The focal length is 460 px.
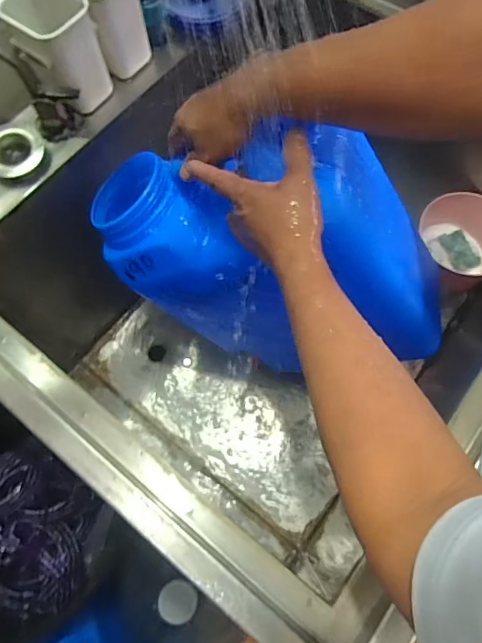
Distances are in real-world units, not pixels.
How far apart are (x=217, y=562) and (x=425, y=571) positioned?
0.649 ft

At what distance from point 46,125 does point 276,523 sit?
0.659m

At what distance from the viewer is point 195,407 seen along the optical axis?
81.3 centimetres

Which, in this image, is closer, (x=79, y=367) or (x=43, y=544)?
(x=43, y=544)

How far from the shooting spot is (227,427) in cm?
80.3

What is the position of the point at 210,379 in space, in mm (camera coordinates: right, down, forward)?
(-55, 106, 838)

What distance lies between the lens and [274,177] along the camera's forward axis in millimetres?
413

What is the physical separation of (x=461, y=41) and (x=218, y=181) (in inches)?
8.67

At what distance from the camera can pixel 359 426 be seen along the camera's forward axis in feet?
0.961

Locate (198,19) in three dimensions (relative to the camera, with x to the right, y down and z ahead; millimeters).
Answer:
(-58, -411, 618)

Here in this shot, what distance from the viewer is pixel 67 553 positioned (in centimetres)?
75.9

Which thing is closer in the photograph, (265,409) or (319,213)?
(319,213)

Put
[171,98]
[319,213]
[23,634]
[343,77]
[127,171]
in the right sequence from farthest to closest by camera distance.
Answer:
1. [23,634]
2. [171,98]
3. [127,171]
4. [319,213]
5. [343,77]

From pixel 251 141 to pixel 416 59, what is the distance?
0.468ft

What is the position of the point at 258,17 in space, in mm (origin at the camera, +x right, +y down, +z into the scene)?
(26, -448, 668)

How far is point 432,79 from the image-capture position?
0.313m

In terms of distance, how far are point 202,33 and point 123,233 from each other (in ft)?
1.015

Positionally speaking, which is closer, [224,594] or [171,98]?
[224,594]

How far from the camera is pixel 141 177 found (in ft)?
1.849

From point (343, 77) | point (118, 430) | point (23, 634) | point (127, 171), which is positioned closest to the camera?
point (343, 77)

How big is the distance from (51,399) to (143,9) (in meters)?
0.469

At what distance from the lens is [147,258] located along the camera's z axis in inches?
21.52

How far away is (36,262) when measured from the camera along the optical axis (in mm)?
777
